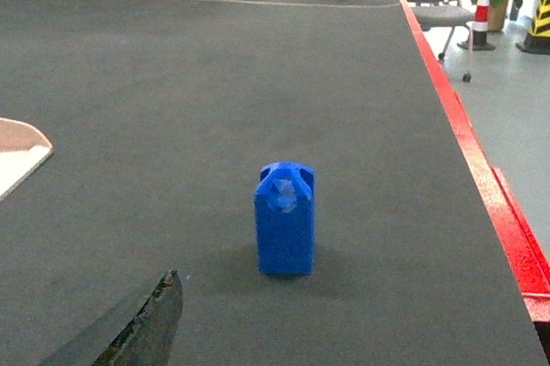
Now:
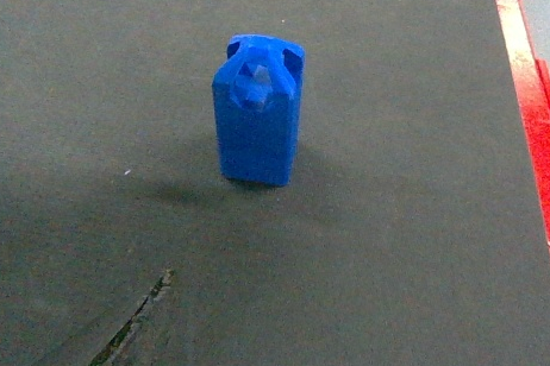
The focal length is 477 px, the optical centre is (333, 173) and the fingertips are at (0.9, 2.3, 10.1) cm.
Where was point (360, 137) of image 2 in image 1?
[362, 235]
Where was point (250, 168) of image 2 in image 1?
[282, 262]
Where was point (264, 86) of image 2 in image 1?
[289, 197]
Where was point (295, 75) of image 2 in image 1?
[310, 186]
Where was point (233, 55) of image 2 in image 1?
[266, 176]
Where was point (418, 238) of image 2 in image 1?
[417, 300]
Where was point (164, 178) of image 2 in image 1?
[217, 278]
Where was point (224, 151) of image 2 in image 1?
[262, 251]
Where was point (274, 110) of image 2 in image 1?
[298, 209]
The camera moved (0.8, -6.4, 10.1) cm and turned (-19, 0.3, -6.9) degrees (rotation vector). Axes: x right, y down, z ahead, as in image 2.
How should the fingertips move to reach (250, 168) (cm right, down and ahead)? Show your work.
Same point in image 1: (282, 262)
Lens distortion: small
Corrected for the turn = (282, 262) rotated by (19, -0.3, 6.9) degrees = (279, 96)
Shift in y = 96 - 168 = -72 px
Pixels from centre = 96 - 173 = -77 px
Depth = (focal length * move down - pixels from centre * move ahead) / shift = (477 * (-6.4) - (-77) * 10.1) / (-72) = (-3052.8 - (-777.7)) / (-72) = -2275.1 / (-72) = 31.6 cm
Right of the camera = (x - centre x) * depth / focal length = (250 - 333) * 31.6 / 477 = -5.5 cm
Down from the camera = (y - centre y) * depth / focal length = (168 - 173) * 31.6 / 477 = -0.3 cm
From the fingertips = (right, down, depth) - fingertips = (-5.5, -0.3, 31.6) - (0.9, 2.3, 10.1) = (-6.4, -2.6, 21.5) cm
Between the fingers? no
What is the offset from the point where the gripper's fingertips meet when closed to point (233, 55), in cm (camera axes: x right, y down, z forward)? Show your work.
Same point in image 1: (266, 176)
Lens distortion: small
Corrected for the turn = (266, 176) rotated by (19, -0.3, 6.9) degrees = (270, 3)
Shift in y = 3 - 55 = -52 px
Pixels from centre = 3 - 173 = -170 px
Depth = (focal length * move down - pixels from centre * move ahead) / shift = (477 * (-6.4) - (-170) * 10.1) / (-52) = (-3052.8 - (-1717)) / (-52) = -1335.8 / (-52) = 25.7 cm
Right of the camera = (x - centre x) * depth / focal length = (233 - 333) * 25.7 / 477 = -5.4 cm
Down from the camera = (y - centre y) * depth / focal length = (55 - 173) * 25.7 / 477 = -6.4 cm
From the fingertips = (right, down, depth) - fingertips = (-5.4, -6.4, 25.7) - (0.9, 2.3, 10.1) = (-6.3, -8.7, 15.6) cm
Between the fingers? no
